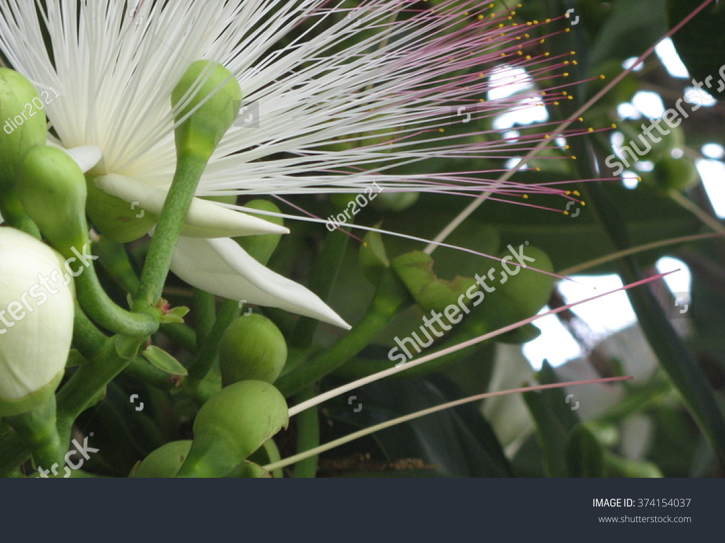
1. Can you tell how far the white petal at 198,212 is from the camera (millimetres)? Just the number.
283
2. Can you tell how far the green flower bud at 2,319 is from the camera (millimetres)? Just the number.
241
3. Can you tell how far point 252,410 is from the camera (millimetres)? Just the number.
286
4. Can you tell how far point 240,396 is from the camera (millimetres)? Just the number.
288
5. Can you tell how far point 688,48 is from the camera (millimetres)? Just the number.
417
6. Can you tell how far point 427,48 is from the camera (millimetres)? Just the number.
334
